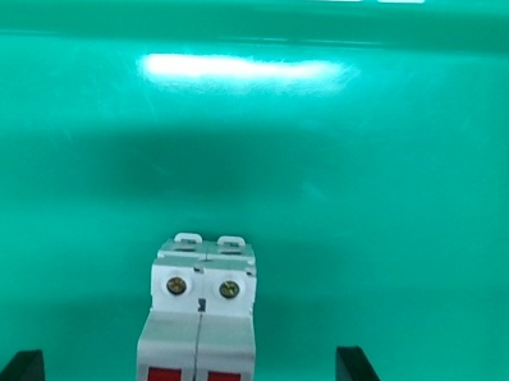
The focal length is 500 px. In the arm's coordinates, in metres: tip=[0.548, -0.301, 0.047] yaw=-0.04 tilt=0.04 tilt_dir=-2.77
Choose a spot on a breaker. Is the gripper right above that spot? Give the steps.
Breaker: pixel (201, 317)
Going straight down, the gripper lands at: (190, 357)
Offset right in the picture: about 0.004 m
Offset up in the picture: about 0.012 m
Picture right, in the arm's axes = (cos(yaw), sin(yaw)) = (cos(-0.04), sin(-0.04)) = (0.999, -0.040)
Picture up, in the arm's axes = (-sin(yaw), cos(yaw)) = (0.040, 0.999)
Move = offset right * picture right + offset up * picture up = 0.004 * (0.999, -0.040) + 0.012 * (0.040, 0.999) = (0.004, 0.012) m
New position = tip + move = (0.548, -0.301) + (0.004, 0.012) = (0.552, -0.289) m
Distance to move = sqrt(0.004^2 + 0.012^2) = 0.013 m
Lined up (within 0.02 m)? 0.013 < 0.02, so yes
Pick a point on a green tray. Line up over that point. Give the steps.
Green tray: pixel (423, 201)
Going straight down, the gripper lands at: (190, 357)
Offset right in the picture: about 0.093 m
Offset up in the picture: about 0.043 m
Picture right, in the arm's axes = (cos(yaw), sin(yaw)) = (cos(-0.04), sin(-0.04)) = (0.999, -0.040)
Picture up, in the arm's axes = (-sin(yaw), cos(yaw)) = (0.040, 0.999)
Move = offset right * picture right + offset up * picture up = 0.093 * (0.999, -0.040) + 0.043 * (0.040, 0.999) = (0.095, 0.039) m
New position = tip + move = (0.548, -0.301) + (0.095, 0.039) = (0.643, -0.262) m
Distance to move = sqrt(0.095^2 + 0.039^2) = 0.103 m
Lined up before moving (within 0.02 m)? 0.103 >= 0.02, so no
